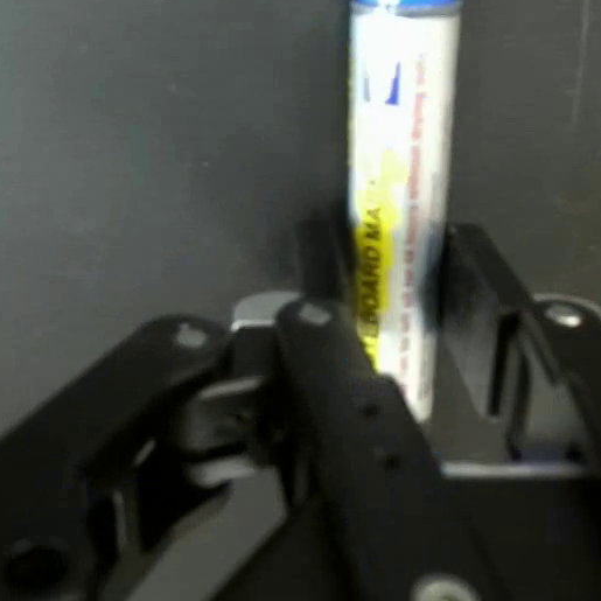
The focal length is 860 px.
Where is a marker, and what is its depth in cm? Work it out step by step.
Pixel: (403, 110)
Endpoints: (347, 189), (447, 196)
Size in the image = √((447 - 347)² + (196 - 189)²) = 100 px
True size ≈ 1.9 cm
Distance = focal length · true size / size in the image = 860 · 1.9 / 100 = 16.3 cm
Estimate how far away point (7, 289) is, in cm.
17.2
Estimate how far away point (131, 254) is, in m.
0.173
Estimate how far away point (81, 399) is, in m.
0.106
